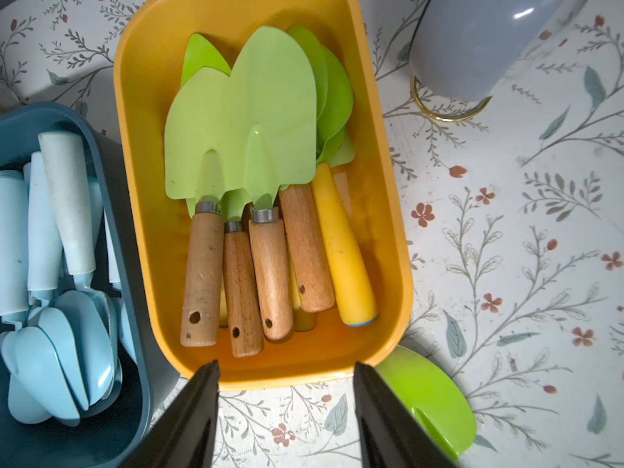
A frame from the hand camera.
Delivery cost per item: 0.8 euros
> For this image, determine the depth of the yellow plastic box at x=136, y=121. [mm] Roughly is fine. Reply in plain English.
Roughly 171 mm from the viewpoint.
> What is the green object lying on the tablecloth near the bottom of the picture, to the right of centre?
It looks like the rounded green blade of a small hand trowel, partly hidden.
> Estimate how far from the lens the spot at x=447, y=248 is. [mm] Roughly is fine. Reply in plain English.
Around 215 mm.
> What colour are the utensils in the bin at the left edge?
They are light blue.
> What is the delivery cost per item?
0.8 euros
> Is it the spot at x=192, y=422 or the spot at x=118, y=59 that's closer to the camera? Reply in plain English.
I'd say the spot at x=192, y=422.
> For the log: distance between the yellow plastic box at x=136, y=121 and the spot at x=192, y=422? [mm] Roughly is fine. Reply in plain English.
About 183 mm.
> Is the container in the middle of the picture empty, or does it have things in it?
It has several tools in it.
